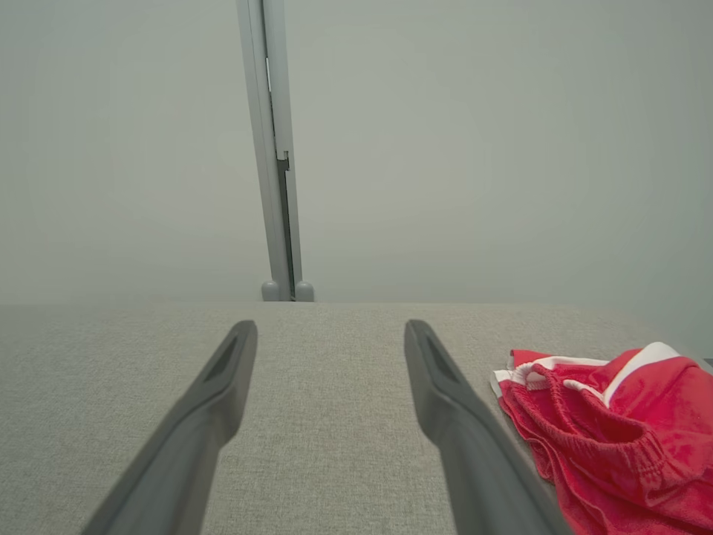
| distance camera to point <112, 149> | 669 mm. |
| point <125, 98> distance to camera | 633 mm. |
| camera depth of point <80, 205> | 712 mm. |
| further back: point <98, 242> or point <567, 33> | Point <98, 242>. |
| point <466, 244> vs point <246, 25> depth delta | 153 mm. |
